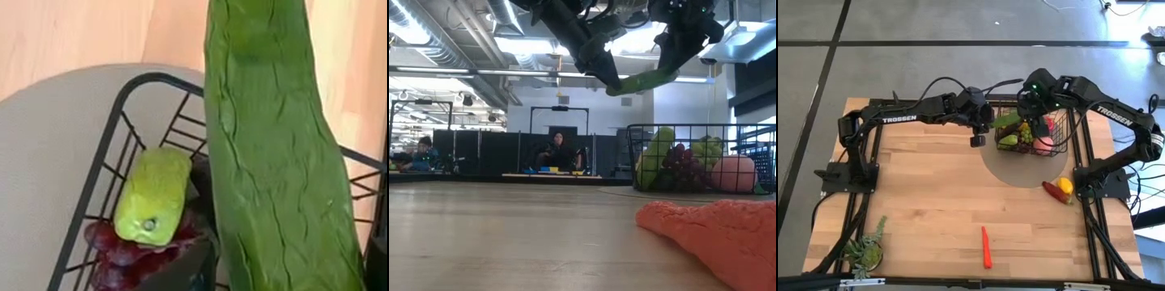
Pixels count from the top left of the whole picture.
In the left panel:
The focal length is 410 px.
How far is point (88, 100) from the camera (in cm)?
32.3
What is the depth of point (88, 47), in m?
0.325
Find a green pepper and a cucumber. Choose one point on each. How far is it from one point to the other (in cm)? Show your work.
Green pepper: at (152, 195), depth ≈ 22.2 cm
Cucumber: at (279, 185), depth ≈ 10.2 cm
Offset in the image plane ≈ 5.9 cm
Depth offset = 22.2 − 10.2 = 12.0 cm
Distance = √(offset in the image plane² + depth offset²) = √(5.9² + 12.0²) = 13.4 cm
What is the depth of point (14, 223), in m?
0.303
